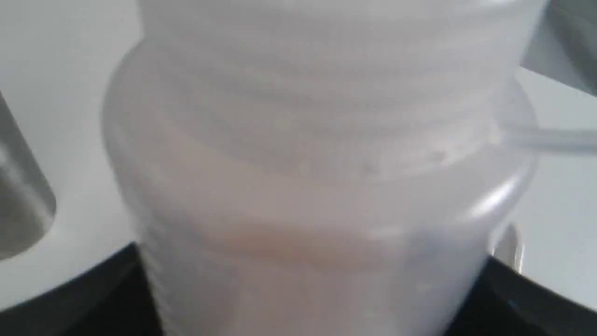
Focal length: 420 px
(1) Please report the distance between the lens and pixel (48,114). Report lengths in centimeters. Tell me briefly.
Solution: The camera is separated from pixel (48,114) by 33.0cm.
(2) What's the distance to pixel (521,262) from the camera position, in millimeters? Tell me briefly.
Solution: Looking through the camera, pixel (521,262) is about 313mm away.
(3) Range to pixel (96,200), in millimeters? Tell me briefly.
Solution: Pixel (96,200) is at a depth of 297mm.
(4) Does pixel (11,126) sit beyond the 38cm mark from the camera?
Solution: Nope
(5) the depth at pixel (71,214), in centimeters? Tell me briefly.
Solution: Pixel (71,214) has a depth from the camera of 28.9cm.
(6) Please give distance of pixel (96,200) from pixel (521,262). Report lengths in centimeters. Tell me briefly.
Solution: The 3D distance between pixel (96,200) and pixel (521,262) comes to 31.3cm.
